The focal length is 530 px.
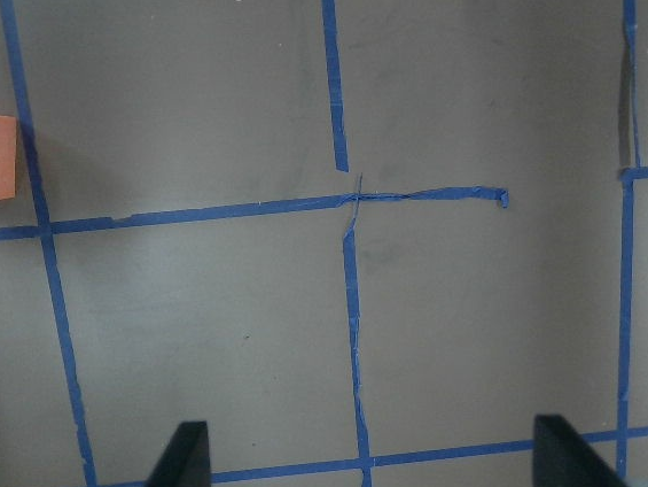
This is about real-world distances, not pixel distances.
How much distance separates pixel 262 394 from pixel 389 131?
0.25 m

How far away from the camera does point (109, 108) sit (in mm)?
413

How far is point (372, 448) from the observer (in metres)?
0.48

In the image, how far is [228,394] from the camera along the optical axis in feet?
1.52

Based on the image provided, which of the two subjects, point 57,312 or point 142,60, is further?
point 57,312

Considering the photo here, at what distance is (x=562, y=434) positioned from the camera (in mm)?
131

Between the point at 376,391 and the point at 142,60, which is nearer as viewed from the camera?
the point at 142,60

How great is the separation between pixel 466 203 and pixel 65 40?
33.7 centimetres

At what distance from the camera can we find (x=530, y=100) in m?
0.42

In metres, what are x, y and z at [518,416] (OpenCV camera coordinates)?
(0.175, 0.155, 0.478)

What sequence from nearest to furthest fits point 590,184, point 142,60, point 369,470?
1. point 142,60
2. point 590,184
3. point 369,470

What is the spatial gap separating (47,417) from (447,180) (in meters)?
0.40

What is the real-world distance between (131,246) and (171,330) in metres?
0.08

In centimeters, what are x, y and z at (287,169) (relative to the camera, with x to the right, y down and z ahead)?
(-2.9, -5.9, 42.7)

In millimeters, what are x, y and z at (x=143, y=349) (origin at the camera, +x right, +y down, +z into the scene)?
(-153, 90, 453)

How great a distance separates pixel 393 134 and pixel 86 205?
0.828 feet

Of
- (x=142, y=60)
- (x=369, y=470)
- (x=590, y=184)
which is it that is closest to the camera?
(x=142, y=60)

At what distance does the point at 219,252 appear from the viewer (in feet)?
1.44

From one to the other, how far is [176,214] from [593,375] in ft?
1.27

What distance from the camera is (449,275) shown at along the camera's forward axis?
45.0 cm

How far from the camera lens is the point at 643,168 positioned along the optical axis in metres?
0.44

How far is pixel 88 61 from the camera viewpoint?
405mm

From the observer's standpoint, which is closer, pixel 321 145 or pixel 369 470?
pixel 321 145
